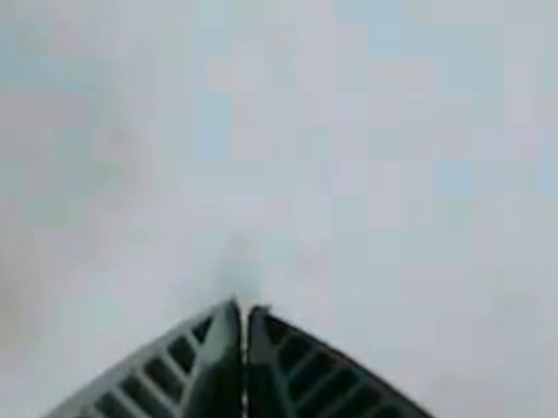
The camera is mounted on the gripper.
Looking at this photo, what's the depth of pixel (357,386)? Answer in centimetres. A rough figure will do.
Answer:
approximately 11 centimetres
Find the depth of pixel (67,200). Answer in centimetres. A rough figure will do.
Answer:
approximately 16 centimetres
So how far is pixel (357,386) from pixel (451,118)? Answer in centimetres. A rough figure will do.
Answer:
approximately 9 centimetres
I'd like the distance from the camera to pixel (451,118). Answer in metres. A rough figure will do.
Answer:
approximately 0.18 metres
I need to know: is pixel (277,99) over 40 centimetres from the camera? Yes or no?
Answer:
no
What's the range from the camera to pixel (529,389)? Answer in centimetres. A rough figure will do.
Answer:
approximately 18 centimetres
